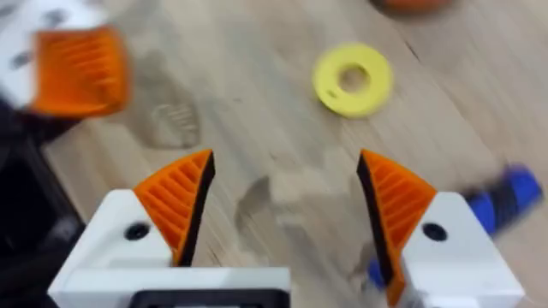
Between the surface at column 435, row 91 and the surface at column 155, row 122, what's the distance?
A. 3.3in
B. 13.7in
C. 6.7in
B
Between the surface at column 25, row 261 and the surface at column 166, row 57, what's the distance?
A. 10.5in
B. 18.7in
A
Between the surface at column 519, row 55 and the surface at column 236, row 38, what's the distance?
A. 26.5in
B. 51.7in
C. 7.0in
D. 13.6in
D
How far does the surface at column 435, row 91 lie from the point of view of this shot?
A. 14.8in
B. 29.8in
A
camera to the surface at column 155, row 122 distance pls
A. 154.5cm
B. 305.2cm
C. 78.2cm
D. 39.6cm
D
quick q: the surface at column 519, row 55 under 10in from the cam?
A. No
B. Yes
A
